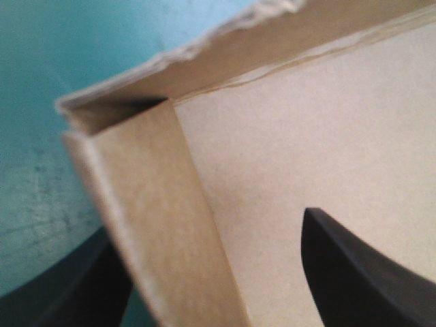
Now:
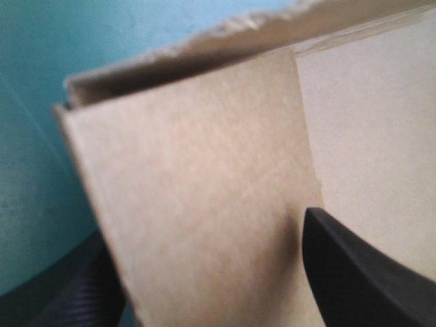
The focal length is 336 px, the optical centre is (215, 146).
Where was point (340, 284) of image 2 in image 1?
on the gripper
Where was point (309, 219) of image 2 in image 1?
on the gripper
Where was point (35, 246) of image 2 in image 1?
hidden
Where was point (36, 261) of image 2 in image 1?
hidden
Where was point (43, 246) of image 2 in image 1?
hidden
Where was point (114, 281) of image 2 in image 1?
on the gripper
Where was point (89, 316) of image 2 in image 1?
on the gripper
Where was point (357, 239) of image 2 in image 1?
on the gripper
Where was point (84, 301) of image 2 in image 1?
on the gripper
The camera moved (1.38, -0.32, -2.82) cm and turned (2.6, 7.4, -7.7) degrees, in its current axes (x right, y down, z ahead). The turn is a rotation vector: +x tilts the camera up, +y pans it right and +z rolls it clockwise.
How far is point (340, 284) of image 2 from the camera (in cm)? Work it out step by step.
Same point in image 1: it moves with the camera, so can't triangulate
Depth by eye: about 9.0 cm
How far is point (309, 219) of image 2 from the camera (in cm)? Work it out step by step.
Same point in image 1: it moves with the camera, so can't triangulate
Depth by eye: about 11.1 cm
